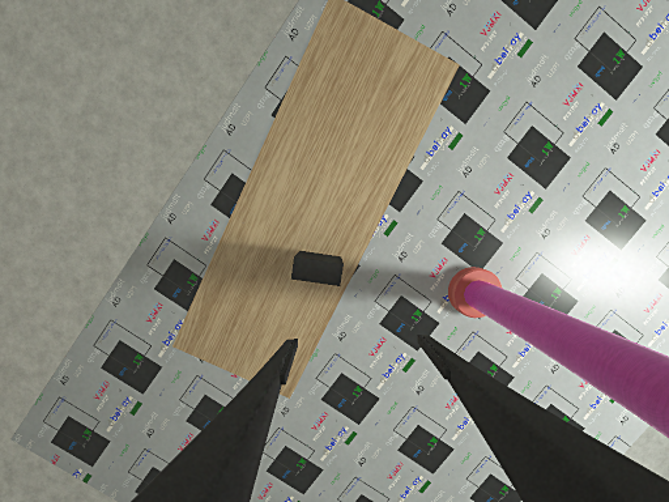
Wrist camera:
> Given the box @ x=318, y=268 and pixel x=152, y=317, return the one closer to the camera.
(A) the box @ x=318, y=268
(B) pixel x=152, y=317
A
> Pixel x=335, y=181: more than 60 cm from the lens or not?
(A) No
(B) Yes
A
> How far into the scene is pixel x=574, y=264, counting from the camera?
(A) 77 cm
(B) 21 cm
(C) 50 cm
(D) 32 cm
C
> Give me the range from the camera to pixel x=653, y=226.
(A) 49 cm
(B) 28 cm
A
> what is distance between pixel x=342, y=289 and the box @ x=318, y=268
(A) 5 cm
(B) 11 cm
B
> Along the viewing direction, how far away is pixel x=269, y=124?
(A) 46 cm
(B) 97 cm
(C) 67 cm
A
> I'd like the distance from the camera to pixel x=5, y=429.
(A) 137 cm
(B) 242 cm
A
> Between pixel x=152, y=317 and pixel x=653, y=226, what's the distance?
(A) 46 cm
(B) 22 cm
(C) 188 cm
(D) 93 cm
D
